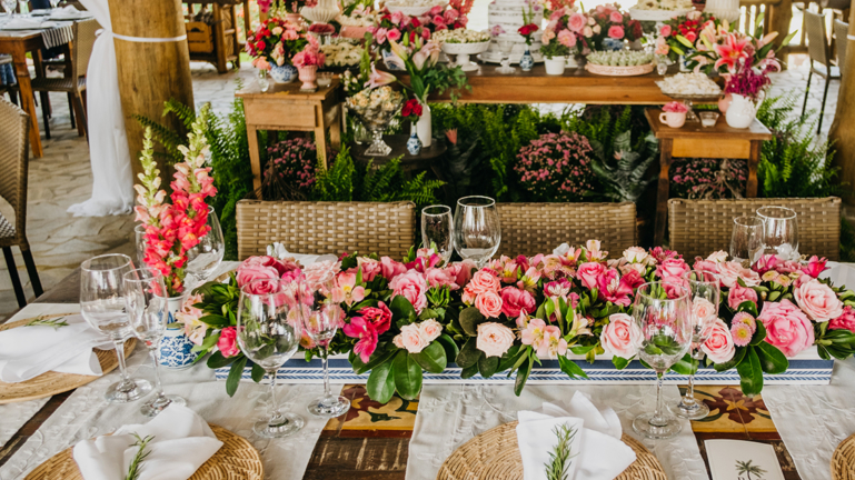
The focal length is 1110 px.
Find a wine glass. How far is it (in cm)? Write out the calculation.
Location: (662, 349)
Endpoints: (657, 439), (663, 283)
Size in pixels = √((663 − 657)² + (439 − 283)²) = 156 px
True size ≈ 22.0 cm
Depth = focal length × true size / size in pixels = 1110 × 22.0 / 156 = 156.5 cm
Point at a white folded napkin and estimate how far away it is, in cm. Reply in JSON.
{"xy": [579, 470], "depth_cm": 149.6}
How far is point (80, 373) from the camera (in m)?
1.761
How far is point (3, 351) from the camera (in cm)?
178.4
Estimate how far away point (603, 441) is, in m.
1.537
